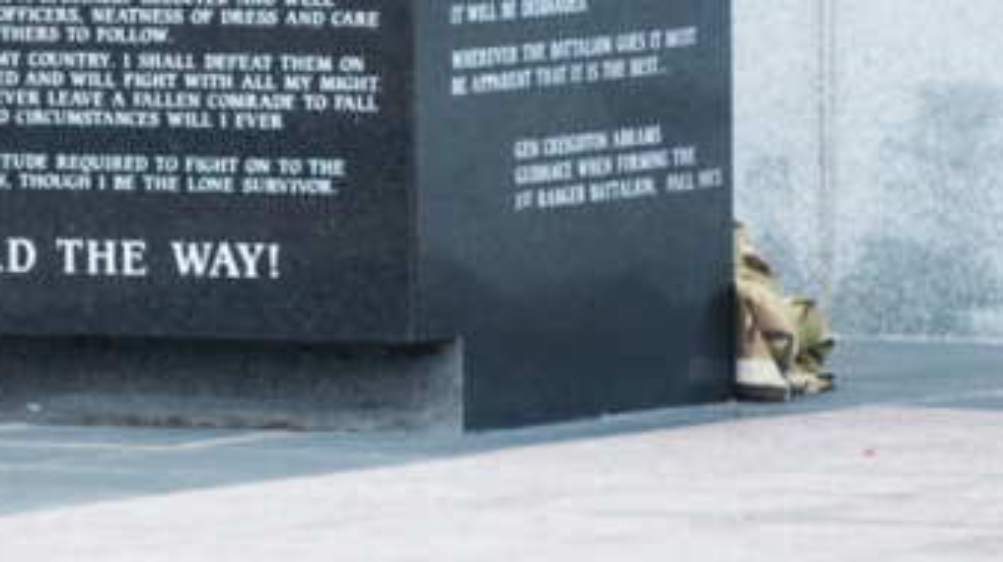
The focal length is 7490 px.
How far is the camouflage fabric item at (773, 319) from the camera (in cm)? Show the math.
Edges: (741, 221), (744, 400)
Physical size: about 39.3 cm
Size in pixels = sqrt((744 - 741)^2 + (400 - 221)^2) = 179 px
Distance = focal length * physical size / size in pixels = 7490 * 39.3 / 179 = 1644.5 cm
